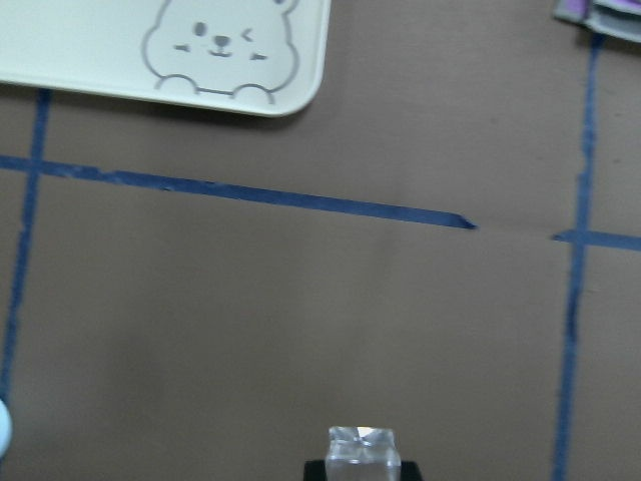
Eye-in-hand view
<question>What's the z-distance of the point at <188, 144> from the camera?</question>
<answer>32.8 cm</answer>
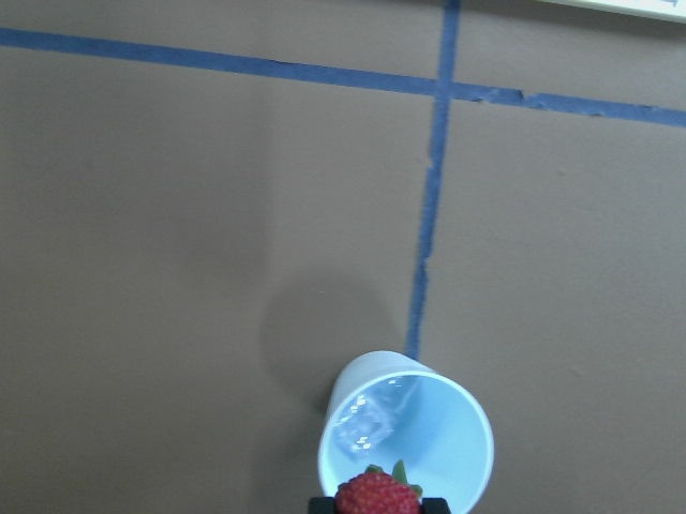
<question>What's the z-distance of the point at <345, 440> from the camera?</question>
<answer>29.4 cm</answer>
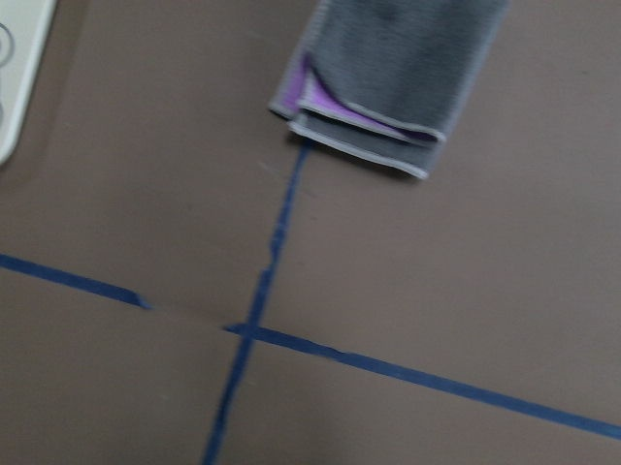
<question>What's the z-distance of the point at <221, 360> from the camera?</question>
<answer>33.3 cm</answer>
